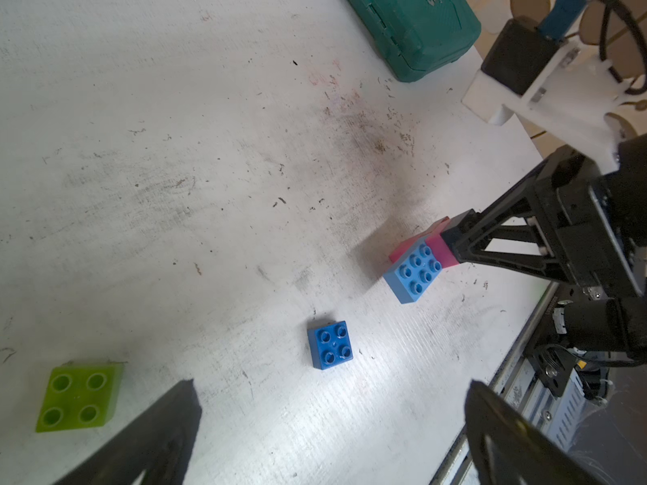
how much left or right till im lined up with the light blue brick at pixel (415, 270)
Report lengths in inches.

The arm's lateral step to align the jaws with the light blue brick at pixel (415, 270) is 3.0 inches to the right.

What's the spacing between the jaw tips and the lime green brick at pixel (83, 388)? Report lengths in inches.

The straight-line distance between the gripper tips and the lime green brick at pixel (83, 388) is 6.5 inches.

Tell me the distance between the camera and the light blue brick at pixel (415, 270). Report lengths in inches.

The range from the camera to the light blue brick at pixel (415, 270) is 9.6 inches.

